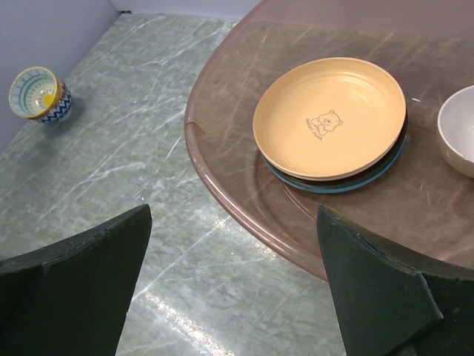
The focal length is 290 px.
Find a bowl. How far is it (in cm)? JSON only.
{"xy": [456, 113], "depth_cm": 33.4}
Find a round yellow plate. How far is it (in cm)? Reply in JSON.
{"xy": [329, 118], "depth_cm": 41.2}
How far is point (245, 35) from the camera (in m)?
0.387
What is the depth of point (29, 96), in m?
0.687
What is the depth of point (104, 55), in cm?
79.6
